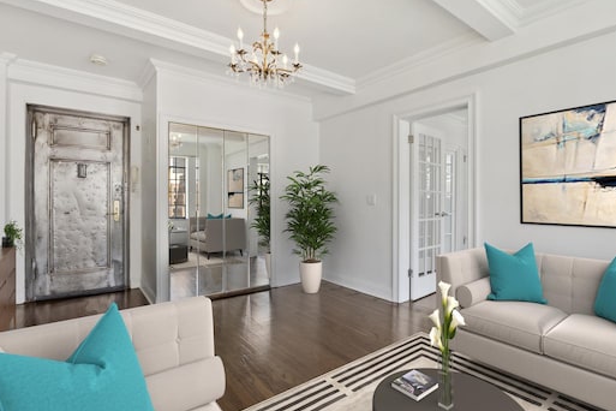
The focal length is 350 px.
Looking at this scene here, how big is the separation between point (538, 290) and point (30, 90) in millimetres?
5626

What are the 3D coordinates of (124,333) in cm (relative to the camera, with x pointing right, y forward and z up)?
(-64, 125, -45)

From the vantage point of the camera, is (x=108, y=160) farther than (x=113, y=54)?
Yes

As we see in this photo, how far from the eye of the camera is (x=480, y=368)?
250 cm

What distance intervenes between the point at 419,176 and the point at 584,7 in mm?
2231

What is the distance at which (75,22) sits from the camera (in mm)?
3013

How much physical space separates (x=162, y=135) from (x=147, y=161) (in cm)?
73

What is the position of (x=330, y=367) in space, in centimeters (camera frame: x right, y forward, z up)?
(17, 258, -120)

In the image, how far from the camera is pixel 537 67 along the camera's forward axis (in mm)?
2940

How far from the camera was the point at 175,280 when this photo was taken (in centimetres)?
424

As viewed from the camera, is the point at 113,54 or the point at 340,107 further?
the point at 340,107

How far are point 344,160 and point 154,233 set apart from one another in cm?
263

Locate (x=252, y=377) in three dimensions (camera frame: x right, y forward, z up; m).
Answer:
(-0.38, 2.47, -1.21)

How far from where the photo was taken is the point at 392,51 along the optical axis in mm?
3656

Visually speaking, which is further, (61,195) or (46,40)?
(61,195)

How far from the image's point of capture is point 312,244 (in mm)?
4700

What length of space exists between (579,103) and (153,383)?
3.41 metres

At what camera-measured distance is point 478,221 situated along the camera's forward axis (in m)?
3.36

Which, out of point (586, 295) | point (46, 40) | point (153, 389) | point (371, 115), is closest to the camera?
point (153, 389)

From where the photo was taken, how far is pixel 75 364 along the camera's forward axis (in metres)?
1.05

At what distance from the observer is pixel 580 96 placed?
8.81 ft

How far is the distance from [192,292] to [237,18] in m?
3.08

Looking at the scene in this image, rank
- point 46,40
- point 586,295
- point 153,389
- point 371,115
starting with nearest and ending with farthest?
point 153,389, point 586,295, point 46,40, point 371,115
